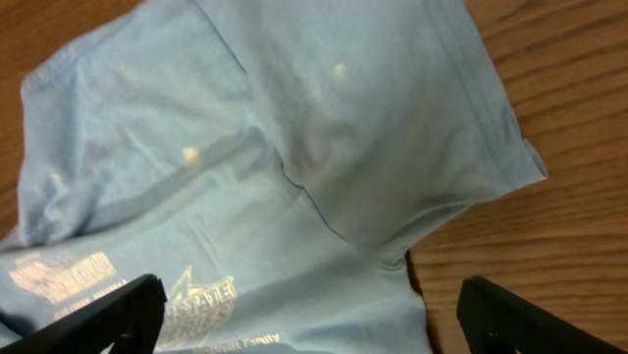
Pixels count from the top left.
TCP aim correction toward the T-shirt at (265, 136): 0.028m left and 0.013m up.
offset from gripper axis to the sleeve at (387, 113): 0.040m right and 0.031m up.
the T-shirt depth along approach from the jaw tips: 0.111m.
